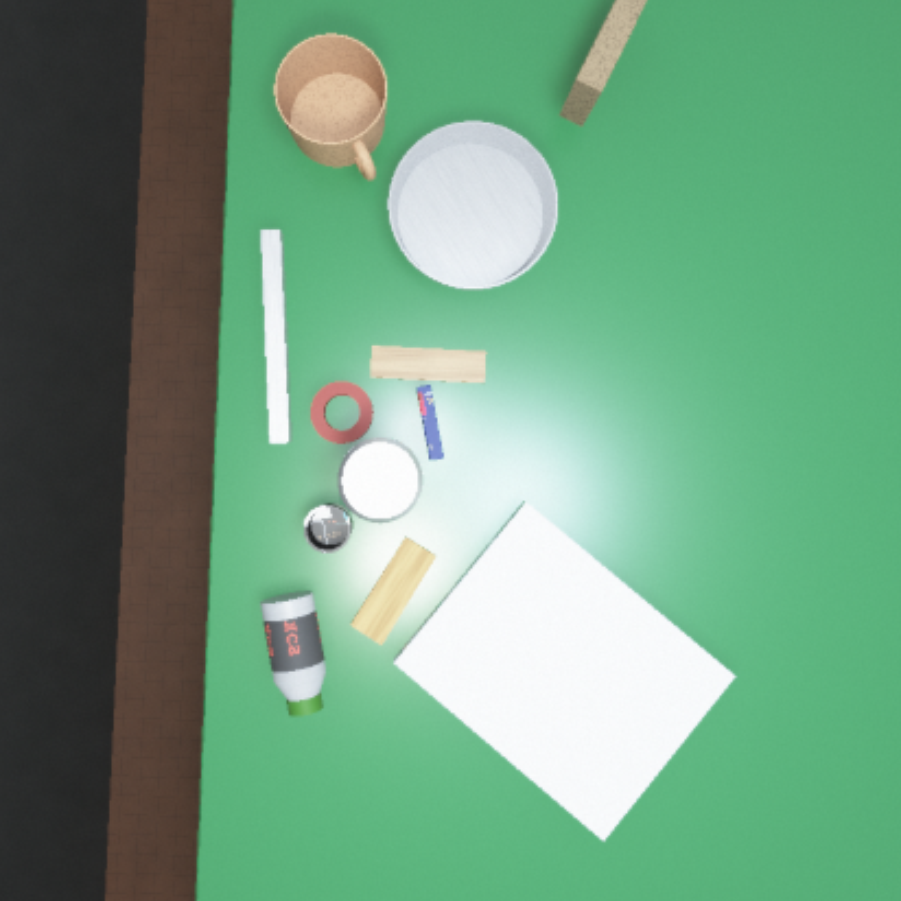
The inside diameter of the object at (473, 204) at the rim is 6 in.
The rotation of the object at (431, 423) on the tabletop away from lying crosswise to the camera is 79 deg.
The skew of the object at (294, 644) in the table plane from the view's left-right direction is 80 deg.
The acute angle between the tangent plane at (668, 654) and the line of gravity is 90 deg.
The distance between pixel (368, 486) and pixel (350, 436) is 4 in.
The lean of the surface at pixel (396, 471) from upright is 90 deg.
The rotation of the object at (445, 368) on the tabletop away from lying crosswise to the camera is 3 deg.
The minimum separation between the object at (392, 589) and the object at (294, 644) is 1 in.
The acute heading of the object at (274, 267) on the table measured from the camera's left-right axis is 87 deg.
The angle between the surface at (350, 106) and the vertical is 90 deg.
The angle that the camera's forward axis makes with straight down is 3 deg.
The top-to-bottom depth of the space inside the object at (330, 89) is 3 in.
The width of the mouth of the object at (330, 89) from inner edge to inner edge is 4 in.
